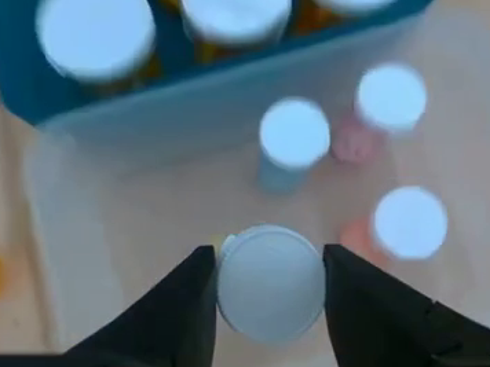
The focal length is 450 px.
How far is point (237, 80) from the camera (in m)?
0.174
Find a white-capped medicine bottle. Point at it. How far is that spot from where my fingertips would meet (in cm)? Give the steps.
Where the fingertips would meet: pixel (266, 261), depth ≈ 10.9 cm
White-capped medicine bottle: pixel (269, 279), depth ≈ 10.0 cm
Ahead = object depth − fingertip depth = 10.0 − 10.9 = -0.9 cm
Right of the fingertips ≈ 0.0 cm
Down from the fingertips ≈ 0.3 cm
Total distance = √(ahead² + right² + down²) = √((-0.9)² + 0.0² + 0.3²) = 0.9 cm
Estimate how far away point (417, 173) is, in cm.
22.6
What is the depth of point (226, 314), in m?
0.101
